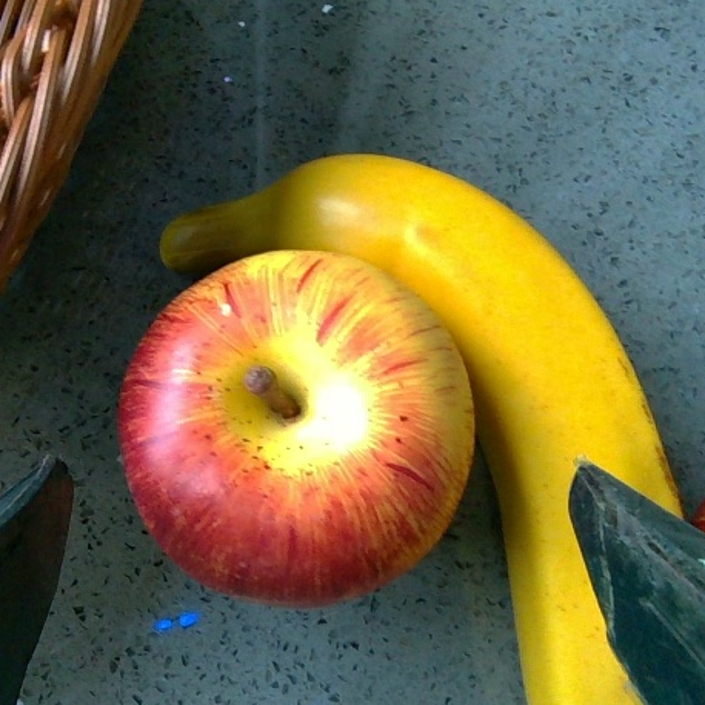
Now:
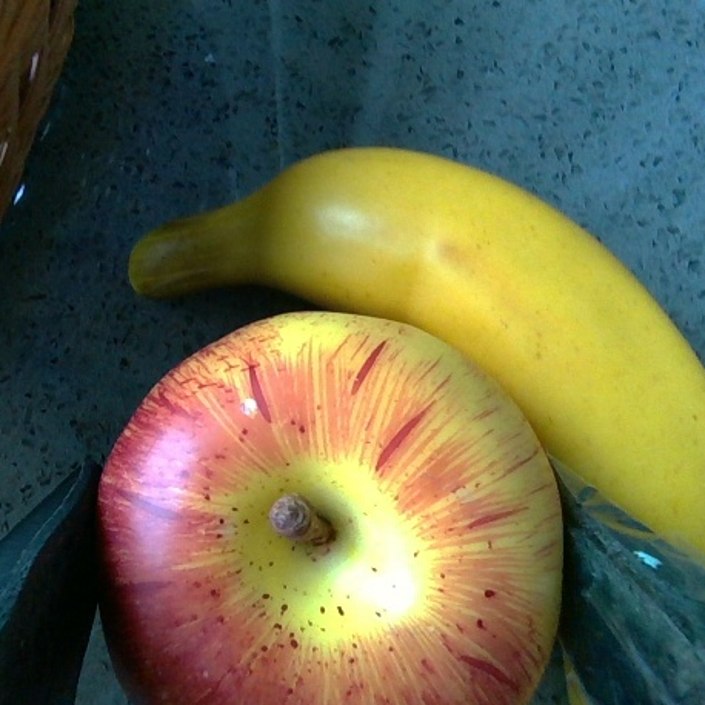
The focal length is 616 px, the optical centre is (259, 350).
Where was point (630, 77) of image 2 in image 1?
[567, 112]
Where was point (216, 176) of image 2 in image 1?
[233, 174]
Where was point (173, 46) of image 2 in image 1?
[199, 67]
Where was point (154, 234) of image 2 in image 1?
[184, 218]
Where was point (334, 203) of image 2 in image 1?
[335, 197]
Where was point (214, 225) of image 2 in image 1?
[235, 211]
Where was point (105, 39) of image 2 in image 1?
[141, 58]
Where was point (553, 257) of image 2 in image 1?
[502, 240]
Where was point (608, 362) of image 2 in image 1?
[542, 318]
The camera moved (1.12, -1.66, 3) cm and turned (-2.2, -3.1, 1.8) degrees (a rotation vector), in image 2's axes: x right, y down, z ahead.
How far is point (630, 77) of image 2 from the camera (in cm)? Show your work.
In image 1: (567, 112)
Lens distortion: small
Without the rotation = (567, 112) rotated by (2.2, 3.1, -1.8) degrees = (607, 66)
Shift in x = 607 - 630 = -23 px
Pixels from centre = 607 - 259 = 348 px
Depth = (focal length · move right - pixels from centre · move ahead) / shift = (616 · 1.12 - 348 · 3) / (-23) = (689.92 - 1044) / (-23) = -354.08 / (-23) = 15.4 cm
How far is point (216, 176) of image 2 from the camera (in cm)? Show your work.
In image 1: (233, 174)
Lens distortion: small
Without the rotation = (233, 174) rotated by (2.2, 3.1, -1.8) degrees = (260, 149)
Shift in x = 260 - 216 = 44 px
Pixels from centre = 260 - 259 = 1 px
Depth = (focal length · move right - pixels from centre · move ahead) / shift = (616 · 1.12 - 1 · 3) / 44 = (689.92 - 3) / 44 = 686.92 / 44 = 15.6 cm
